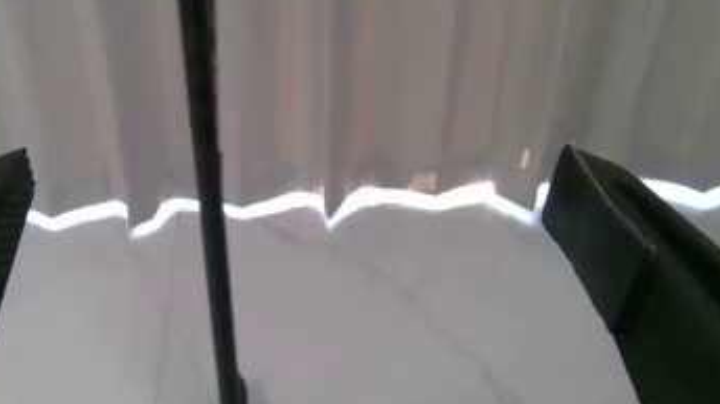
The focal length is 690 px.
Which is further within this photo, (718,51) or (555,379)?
(718,51)

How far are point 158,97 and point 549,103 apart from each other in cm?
70.6

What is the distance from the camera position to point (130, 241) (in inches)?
50.46

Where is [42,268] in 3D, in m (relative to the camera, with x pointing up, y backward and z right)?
(-0.128, -1.206, -0.598)

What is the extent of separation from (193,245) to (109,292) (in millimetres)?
187

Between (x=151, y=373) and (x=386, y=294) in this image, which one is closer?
(x=151, y=373)

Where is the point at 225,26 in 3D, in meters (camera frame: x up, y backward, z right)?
(0.298, -1.124, -0.229)

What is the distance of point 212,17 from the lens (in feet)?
1.74

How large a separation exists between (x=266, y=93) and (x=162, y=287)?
15.79 inches

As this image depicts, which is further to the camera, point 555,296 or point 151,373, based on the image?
point 555,296

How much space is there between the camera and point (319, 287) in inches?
49.03

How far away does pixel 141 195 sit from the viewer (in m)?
1.25

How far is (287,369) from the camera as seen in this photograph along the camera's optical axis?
1.08 meters

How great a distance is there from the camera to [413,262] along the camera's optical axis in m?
1.33

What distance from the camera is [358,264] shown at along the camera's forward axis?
1312 millimetres

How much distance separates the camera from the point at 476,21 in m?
1.20

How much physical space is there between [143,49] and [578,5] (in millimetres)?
740

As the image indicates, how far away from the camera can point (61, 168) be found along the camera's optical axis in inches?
47.58

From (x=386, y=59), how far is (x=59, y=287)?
28.25 inches

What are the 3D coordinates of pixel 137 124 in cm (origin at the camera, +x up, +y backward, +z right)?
(14.1, -118.9, -40.5)

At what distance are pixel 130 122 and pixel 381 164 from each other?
1.573ft
